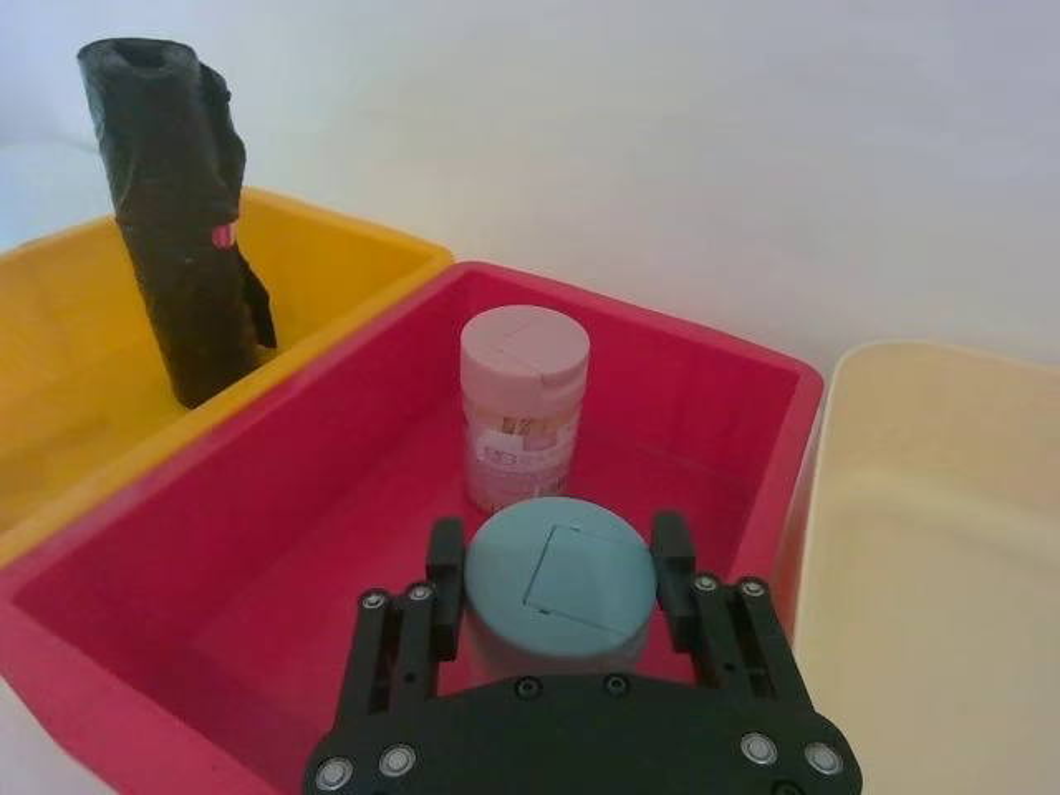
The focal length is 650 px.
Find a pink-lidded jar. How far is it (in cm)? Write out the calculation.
Location: (522, 406)
Edge pixels: (464, 409), (582, 409)
Apparent size = 582 - 464 = 118 px
Actual size ≈ 4.6 cm
Depth = focal length × actual size / apparent size = 650 × 4.6 / 118 = 25.3 cm
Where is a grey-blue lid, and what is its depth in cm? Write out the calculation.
Location: (558, 580)
Edge pixels: (464, 570), (655, 588)
Apparent size = √((655 - 464)² + (588 - 570)²) = 192 px
Actual size ≈ 4.8 cm
Depth = focal length × actual size / apparent size = 650 × 4.8 / 192 = 16.2 cm
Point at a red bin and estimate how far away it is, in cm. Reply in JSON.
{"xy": [332, 497], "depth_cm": 27.6}
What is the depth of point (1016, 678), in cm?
24.4
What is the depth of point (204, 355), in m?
0.307
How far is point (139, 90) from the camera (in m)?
0.231
